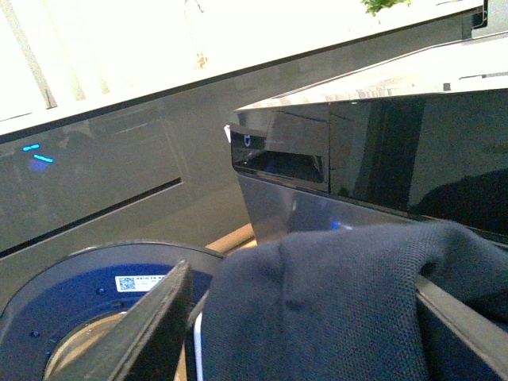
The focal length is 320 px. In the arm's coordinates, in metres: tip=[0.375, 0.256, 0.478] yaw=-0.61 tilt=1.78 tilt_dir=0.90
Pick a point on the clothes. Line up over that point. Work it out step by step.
Clothes: at (340, 317)
Going straight down, the gripper lands at: (285, 292)
Error right in the picture ≈ 0.014 m
Error up in the picture ≈ -0.018 m
Picture right, in the arm's axes = (cos(yaw), sin(yaw)) = (cos(-0.61), sin(-0.61)) = (0.820, -0.573)
Picture up, in the arm's axes = (-sin(yaw), cos(yaw)) = (0.573, 0.820)
Move = error right * picture right + error up * picture up = 0.014 * (0.820, -0.573) + (-0.018) * (0.573, 0.820) = (0.001, -0.023) m
New position = tip + move = (0.375, 0.256) + (0.001, -0.023) = (0.376, 0.233) m
Distance to move = sqrt(0.001^2 + (-0.023)^2) = 0.023 m
Already lined up (within 0.02 m)? 0.023 >= 0.02, so no
